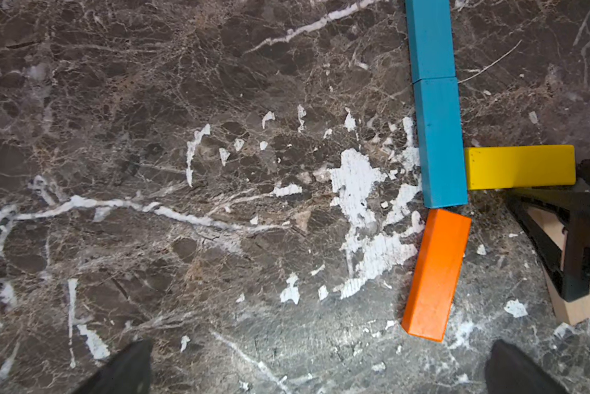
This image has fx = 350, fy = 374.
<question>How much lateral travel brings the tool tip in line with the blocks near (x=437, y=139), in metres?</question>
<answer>Right 0.087 m</answer>
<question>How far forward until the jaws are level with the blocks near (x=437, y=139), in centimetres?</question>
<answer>About 17.9 cm</answer>
